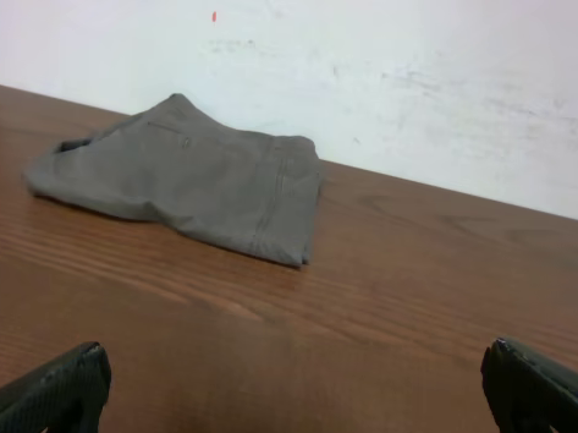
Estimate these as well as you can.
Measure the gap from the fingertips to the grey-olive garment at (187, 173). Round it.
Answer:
35 cm
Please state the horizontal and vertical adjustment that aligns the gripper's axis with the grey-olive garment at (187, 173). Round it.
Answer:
left: 11 cm, down: 7 cm
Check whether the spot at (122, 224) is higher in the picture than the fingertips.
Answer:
yes
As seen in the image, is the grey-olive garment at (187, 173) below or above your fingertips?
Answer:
above
